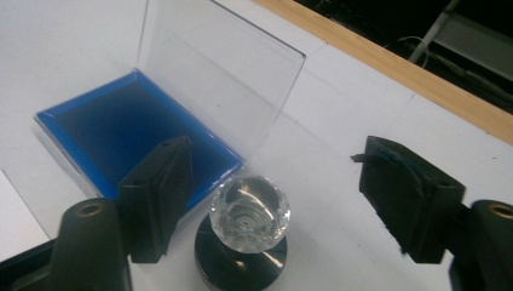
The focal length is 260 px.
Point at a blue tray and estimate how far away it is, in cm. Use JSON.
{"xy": [108, 126], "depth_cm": 19.4}
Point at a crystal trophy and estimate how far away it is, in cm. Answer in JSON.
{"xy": [241, 239], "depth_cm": 11.0}
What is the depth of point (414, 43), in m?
1.433
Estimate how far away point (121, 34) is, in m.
0.287
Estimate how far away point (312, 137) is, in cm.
23.6
